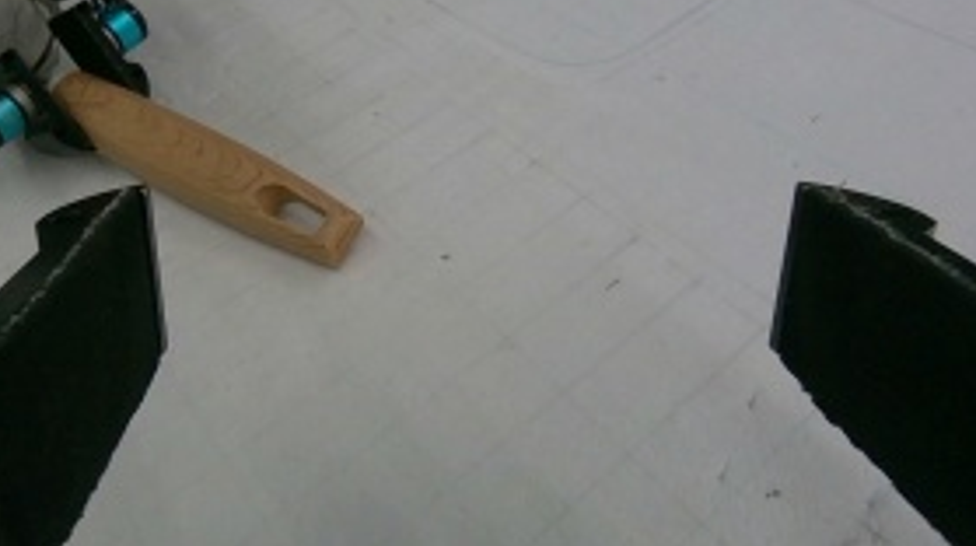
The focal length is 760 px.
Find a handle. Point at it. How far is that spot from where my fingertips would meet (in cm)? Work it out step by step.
Where the fingertips would meet: at (446, 254), depth ≈ 11.2 cm
Handle: at (155, 141), depth ≈ 22.8 cm
Ahead = object depth - fingertip depth = 22.8 - 11.2 = 11.6 cm
Right of the fingertips ≈ -7.8 cm
Down from the fingertips ≈ -2.5 cm
Straight-line distance = √(ahead² + right² + down²) = √(11.6² + (-7.8)² + (-2.5)²) = 14.2 cm
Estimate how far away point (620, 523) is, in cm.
15.4
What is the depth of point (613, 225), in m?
0.206
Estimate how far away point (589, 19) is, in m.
0.269
